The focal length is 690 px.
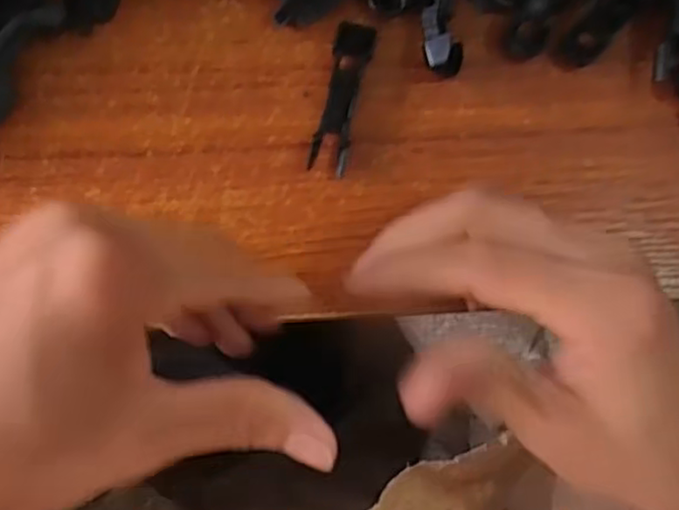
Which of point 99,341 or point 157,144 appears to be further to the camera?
point 157,144

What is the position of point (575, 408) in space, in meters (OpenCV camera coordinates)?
(0.065, 0.043, 0.199)

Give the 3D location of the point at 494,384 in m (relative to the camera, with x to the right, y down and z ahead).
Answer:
(0.043, 0.036, 0.197)

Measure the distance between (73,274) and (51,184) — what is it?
0.112 metres

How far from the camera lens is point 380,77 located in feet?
0.864

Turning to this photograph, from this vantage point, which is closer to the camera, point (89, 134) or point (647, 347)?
point (647, 347)

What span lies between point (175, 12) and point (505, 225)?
0.146 meters

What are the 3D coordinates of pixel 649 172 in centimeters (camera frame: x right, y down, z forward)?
(11.7, -3.1, 27.5)

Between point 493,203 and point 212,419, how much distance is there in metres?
0.104

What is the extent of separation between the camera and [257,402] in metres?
0.177

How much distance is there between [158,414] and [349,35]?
157 mm

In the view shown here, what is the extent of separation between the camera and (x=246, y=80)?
0.848ft

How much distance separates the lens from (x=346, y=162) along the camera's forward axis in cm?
25.8

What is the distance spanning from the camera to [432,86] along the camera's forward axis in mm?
266

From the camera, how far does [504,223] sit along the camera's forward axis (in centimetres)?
20.7

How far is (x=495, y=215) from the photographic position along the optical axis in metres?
0.210

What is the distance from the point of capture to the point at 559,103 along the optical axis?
0.271 meters

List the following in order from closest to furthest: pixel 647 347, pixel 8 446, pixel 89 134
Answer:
pixel 8 446 → pixel 647 347 → pixel 89 134

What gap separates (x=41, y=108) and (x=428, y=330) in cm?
22.4

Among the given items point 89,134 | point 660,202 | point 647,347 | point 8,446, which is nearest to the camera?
point 8,446

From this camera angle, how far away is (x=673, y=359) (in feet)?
0.632

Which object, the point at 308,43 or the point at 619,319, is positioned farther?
the point at 308,43

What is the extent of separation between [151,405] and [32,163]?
0.128 metres
